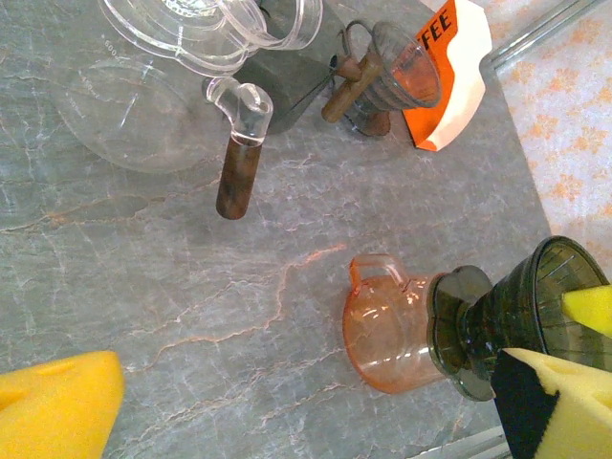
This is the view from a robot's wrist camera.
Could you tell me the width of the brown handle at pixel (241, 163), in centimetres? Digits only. 2.1
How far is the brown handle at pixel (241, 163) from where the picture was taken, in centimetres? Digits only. 23.0
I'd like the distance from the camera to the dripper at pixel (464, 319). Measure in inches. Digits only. 9.9
